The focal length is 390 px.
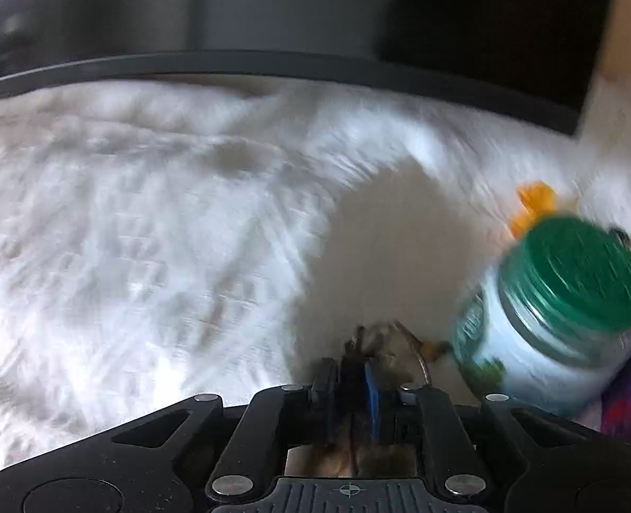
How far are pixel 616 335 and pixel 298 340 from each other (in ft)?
0.42

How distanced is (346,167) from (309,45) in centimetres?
8.4

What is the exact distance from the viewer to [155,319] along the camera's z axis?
161 mm

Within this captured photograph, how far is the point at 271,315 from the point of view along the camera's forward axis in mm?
162

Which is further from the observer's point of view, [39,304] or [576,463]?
[39,304]

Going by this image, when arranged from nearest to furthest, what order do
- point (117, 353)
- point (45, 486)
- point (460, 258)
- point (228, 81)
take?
point (45, 486) → point (117, 353) → point (460, 258) → point (228, 81)

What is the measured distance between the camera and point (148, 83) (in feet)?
0.92

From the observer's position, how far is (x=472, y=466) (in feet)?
0.20

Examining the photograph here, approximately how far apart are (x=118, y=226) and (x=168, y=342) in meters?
0.08

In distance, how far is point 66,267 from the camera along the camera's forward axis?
0.18 meters

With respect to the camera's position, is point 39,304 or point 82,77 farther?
point 82,77

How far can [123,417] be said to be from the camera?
150 mm

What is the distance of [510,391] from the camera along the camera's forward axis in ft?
0.47

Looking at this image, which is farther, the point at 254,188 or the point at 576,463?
the point at 254,188

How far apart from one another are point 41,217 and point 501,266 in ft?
0.82

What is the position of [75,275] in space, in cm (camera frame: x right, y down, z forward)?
(-12.3, 0.8, 17.5)

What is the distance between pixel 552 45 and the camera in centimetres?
18.1

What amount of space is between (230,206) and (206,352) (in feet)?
0.26

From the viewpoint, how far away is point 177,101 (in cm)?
28.1

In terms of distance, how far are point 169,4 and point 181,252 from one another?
0.601 feet

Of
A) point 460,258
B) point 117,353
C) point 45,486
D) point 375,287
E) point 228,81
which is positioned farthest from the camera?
point 228,81

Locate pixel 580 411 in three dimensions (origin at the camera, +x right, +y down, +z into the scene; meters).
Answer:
(0.121, 0.071, 0.142)

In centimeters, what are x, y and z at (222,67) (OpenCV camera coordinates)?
(-6.6, -13.1, 24.7)
